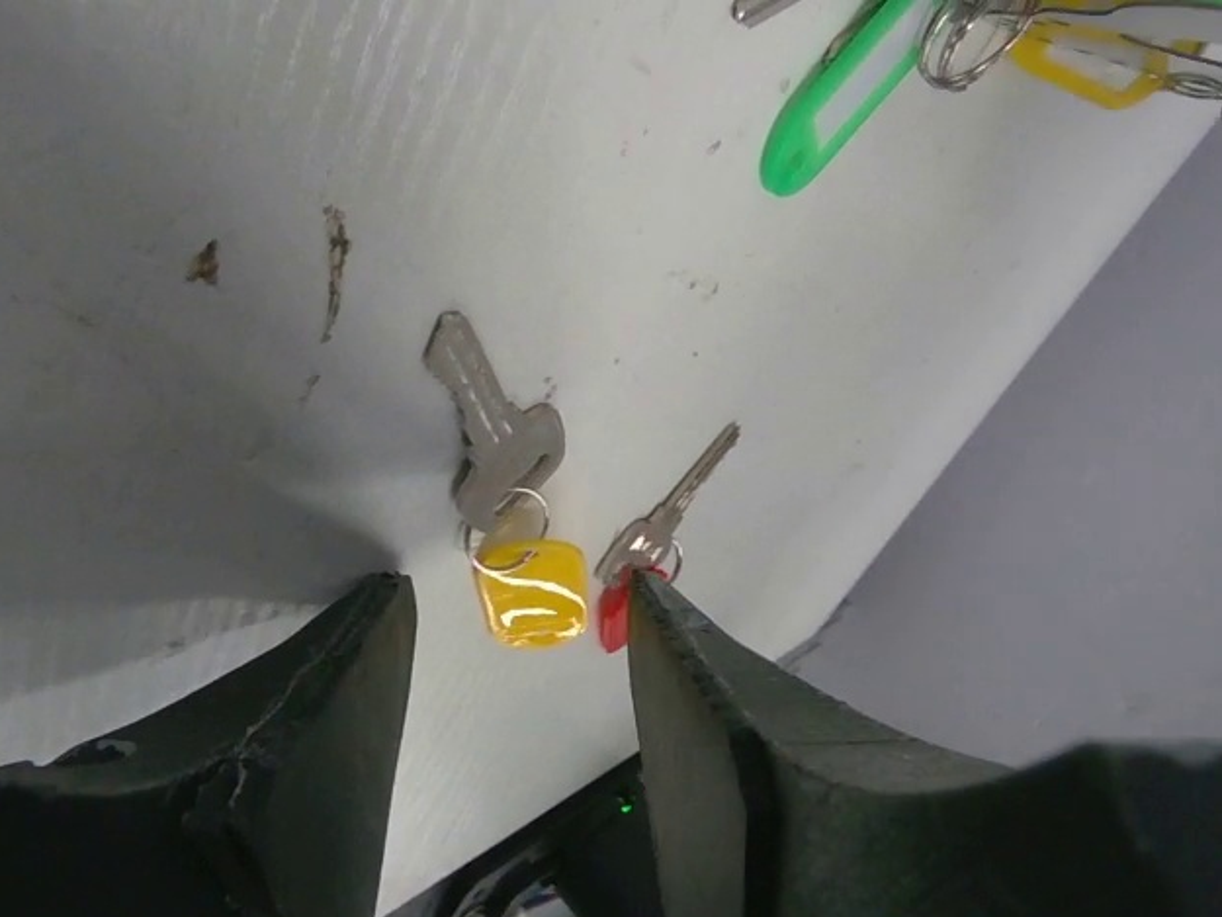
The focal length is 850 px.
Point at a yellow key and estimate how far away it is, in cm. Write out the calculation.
Pixel: (526, 589)
Edge pixels: (480, 600), (587, 587)
Span in the image = sqrt((587 - 480)**2 + (600 - 587)**2) = 108 px
Real span ~ 2.3 cm
Distance from the camera = focal length * real span / span in the image = 850 * 2.3 / 108 = 18.1 cm
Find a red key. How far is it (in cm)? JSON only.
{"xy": [655, 532], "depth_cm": 22.5}
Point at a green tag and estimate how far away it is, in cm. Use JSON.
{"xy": [833, 98], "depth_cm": 14.6}
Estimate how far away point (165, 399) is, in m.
0.089
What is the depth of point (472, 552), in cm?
15.8
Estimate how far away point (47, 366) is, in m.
0.077
